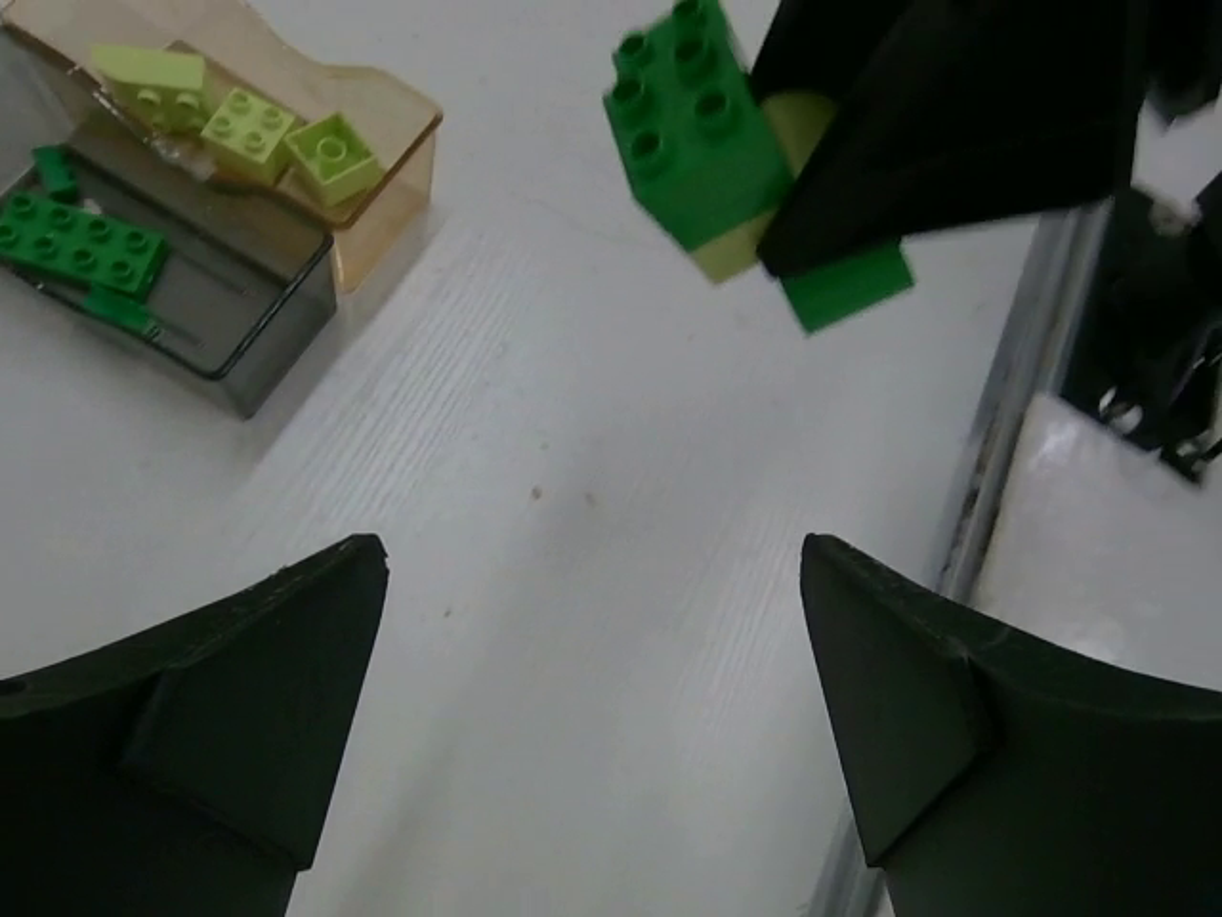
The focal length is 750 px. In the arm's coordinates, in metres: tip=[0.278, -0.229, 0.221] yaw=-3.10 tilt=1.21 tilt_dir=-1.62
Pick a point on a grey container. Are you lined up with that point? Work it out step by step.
Grey container: at (270, 354)
Spot straight below the gripper: (495, 641)
Offset right in the image ≈ -0.104 m
Offset up in the image ≈ 0.113 m
Image right, in the arm's axes = (cos(yaw), sin(yaw)) = (cos(-3.10), sin(-3.10)) = (-0.999, -0.042)
Image up, in the arm's axes = (-sin(yaw), cos(yaw)) = (0.042, -0.999)
Move = offset right × image right + offset up × image up = -0.104 × (-0.999, -0.042) + 0.113 × (0.042, -0.999) = (0.109, -0.109) m
Target = tip + move = (0.278, -0.229) + (0.109, -0.109) = (0.387, -0.338) m
Distance to move = √(0.109² + (-0.109)²) = 0.154 m
Lined up (within 0.02 m)? 0.154 ≥ 0.02, so no
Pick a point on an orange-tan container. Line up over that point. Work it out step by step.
Orange-tan container: at (392, 193)
Spot straight below the gripper: (495, 641)
Offset right in the image ≈ -0.061 m
Offset up in the image ≈ 0.191 m
Image right, in the arm's axes = (cos(yaw), sin(yaw)) = (cos(-3.10), sin(-3.10)) = (-0.999, -0.042)
Image up, in the arm's axes = (-sin(yaw), cos(yaw)) = (0.042, -0.999)
Move = offset right × image right + offset up × image up = -0.061 × (-0.999, -0.042) + 0.191 × (0.042, -0.999) = (0.069, -0.188) m
Target = tip + move = (0.278, -0.229) + (0.069, -0.188) = (0.347, -0.417) m
Distance to move = √(0.069² + (-0.188)²) = 0.200 m
Lined up before the move (within 0.02 m)? 0.200 ≥ 0.02, so no
